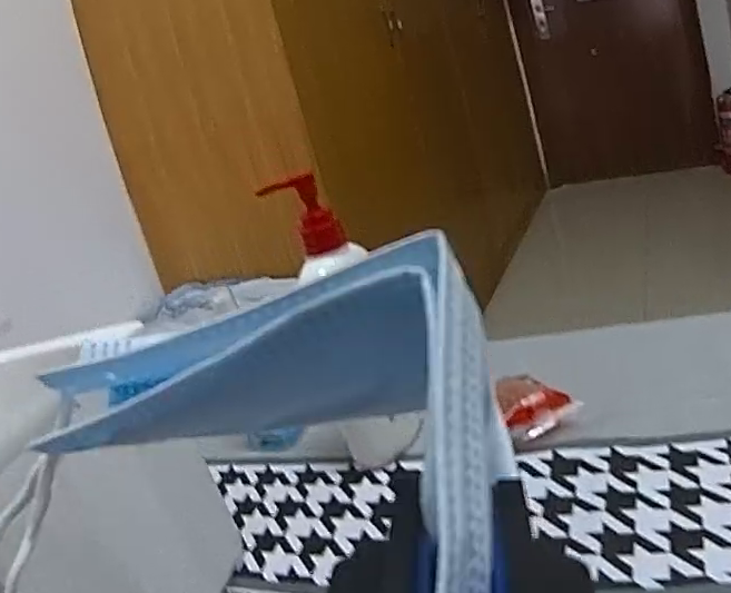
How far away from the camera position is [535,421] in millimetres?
414

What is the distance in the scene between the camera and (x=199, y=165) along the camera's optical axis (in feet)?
5.423

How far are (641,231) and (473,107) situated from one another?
3.000 feet

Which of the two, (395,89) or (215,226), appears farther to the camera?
(395,89)

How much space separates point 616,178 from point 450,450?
389.9cm

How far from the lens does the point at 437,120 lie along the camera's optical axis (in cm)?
231.9

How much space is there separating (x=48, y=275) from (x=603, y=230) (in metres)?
2.344

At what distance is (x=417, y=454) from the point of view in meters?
0.452

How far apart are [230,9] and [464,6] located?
166.8 centimetres

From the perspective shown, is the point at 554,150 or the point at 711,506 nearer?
the point at 711,506

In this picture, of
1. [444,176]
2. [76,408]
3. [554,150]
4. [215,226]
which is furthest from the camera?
[554,150]

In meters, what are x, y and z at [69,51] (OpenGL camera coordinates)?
(-0.788, 0.635, -1.587)

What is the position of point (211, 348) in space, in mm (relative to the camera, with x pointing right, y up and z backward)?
(-32, -11, -140)

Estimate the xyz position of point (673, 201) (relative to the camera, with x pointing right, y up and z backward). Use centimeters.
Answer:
(149.3, 47.6, -307.4)

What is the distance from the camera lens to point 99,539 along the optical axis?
0.292m

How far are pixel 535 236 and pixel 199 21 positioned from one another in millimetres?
2081

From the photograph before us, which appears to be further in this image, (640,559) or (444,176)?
(444,176)

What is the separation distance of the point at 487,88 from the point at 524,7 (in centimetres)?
90.8

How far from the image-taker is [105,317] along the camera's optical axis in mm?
1653

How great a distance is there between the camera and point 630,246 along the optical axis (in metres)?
2.694

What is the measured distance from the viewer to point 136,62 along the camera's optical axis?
1.594m

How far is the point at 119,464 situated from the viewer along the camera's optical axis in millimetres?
319

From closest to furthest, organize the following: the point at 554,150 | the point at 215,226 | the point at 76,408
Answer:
the point at 76,408 < the point at 215,226 < the point at 554,150
